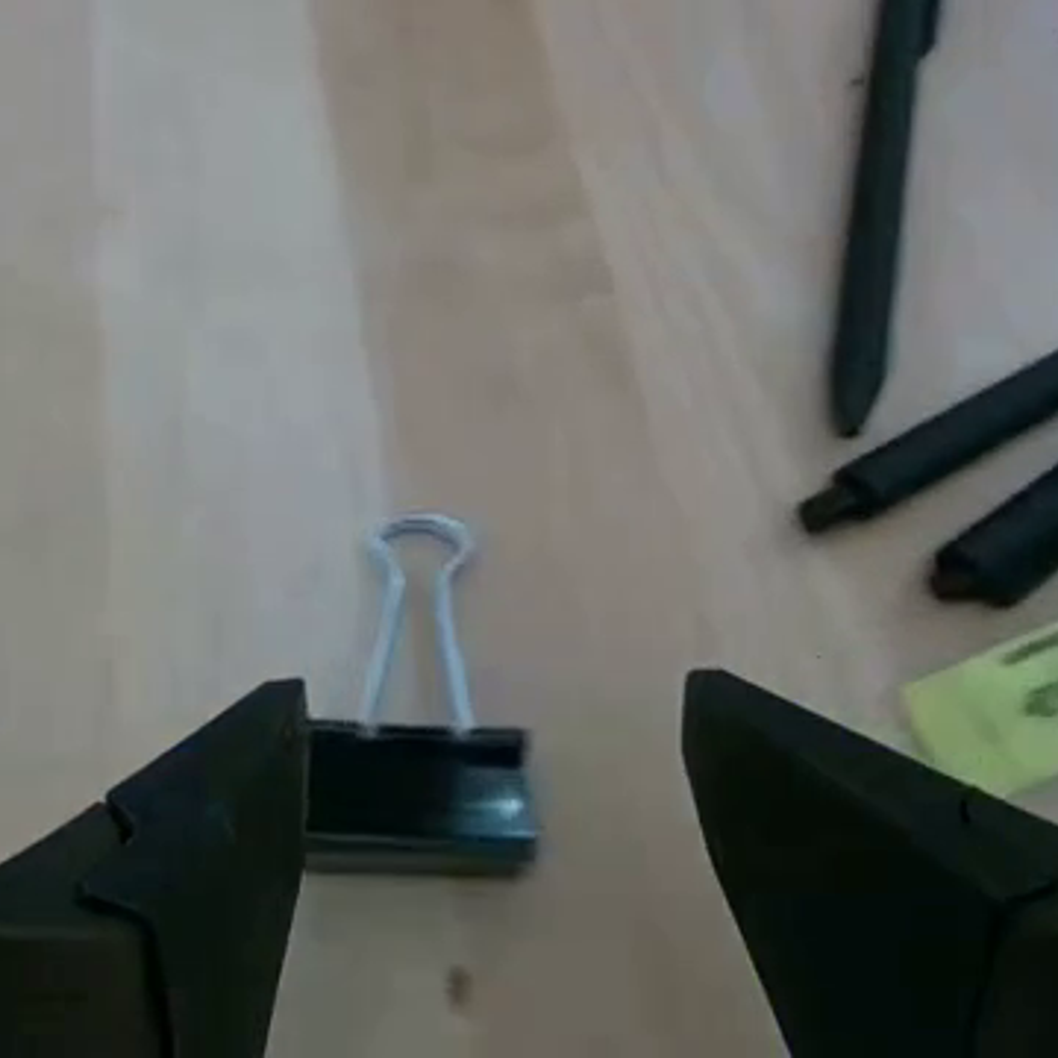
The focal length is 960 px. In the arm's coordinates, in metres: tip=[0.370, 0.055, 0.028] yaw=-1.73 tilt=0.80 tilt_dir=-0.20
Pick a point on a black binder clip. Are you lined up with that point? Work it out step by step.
Black binder clip: at (418, 800)
Where the gripper would land if lowered straight down: (468, 755)
Error right in the image ≈ -0.007 m
Error up in the image ≈ -0.006 m
Image right, in the arm's axes = (cos(yaw), sin(yaw)) = (cos(-1.73), sin(-1.73)) = (-0.159, -0.987)
Image up, in the arm's axes = (-sin(yaw), cos(yaw)) = (0.987, -0.159)
Move = error right · image right + error up · image up = -0.007 · (-0.159, -0.987) + (-0.006) · (0.987, -0.159) = (-0.005, 0.008) m
Target = tip + move = (0.370, 0.055) + (-0.005, 0.008) = (0.365, 0.063) m
Distance to move = √((-0.005)² + 0.008²) = 0.009 m
Lined up (within 0.02 m)? 0.009 < 0.02, so yes
